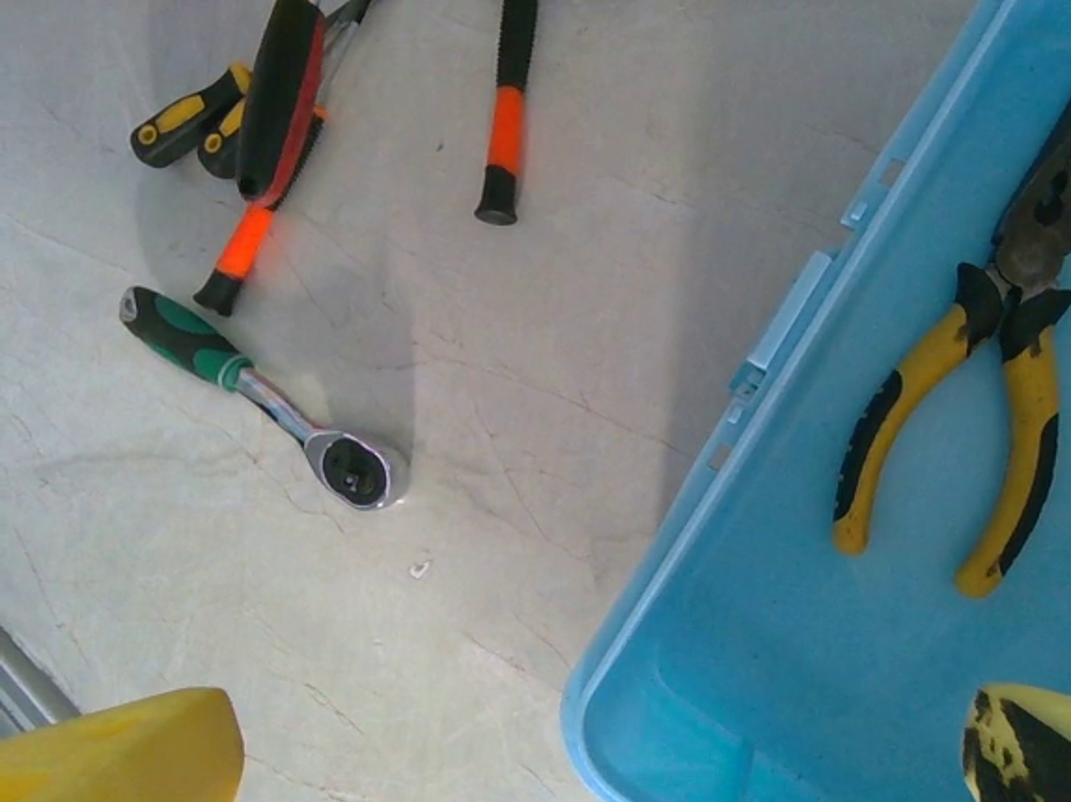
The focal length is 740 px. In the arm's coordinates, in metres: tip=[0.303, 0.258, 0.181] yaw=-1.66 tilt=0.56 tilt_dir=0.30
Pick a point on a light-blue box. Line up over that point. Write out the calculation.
Light-blue box: at (747, 748)
Where the gripper would land: (710, 577)
Gap right in the image ≈ 0.011 m
Gap up in the image ≈ -0.058 m
Image right, in the arm's axes = (cos(yaw), sin(yaw)) = (cos(-1.66), sin(-1.66)) = (-0.089, -0.996)
Image up, in the arm's axes = (-sin(yaw), cos(yaw)) = (0.996, -0.089)
Move = gap right × image right + gap up × image up = 0.011 × (-0.089, -0.996) + (-0.058) × (0.996, -0.089) = (-0.059, -0.006) m
New position = tip + move = (0.303, 0.258) + (-0.059, -0.006) = (0.244, 0.252) m
Distance to move = √((-0.059)² + (-0.006)²) = 0.059 m
Lined up before the move (within 0.02 m)? 0.059 ≥ 0.02, so no
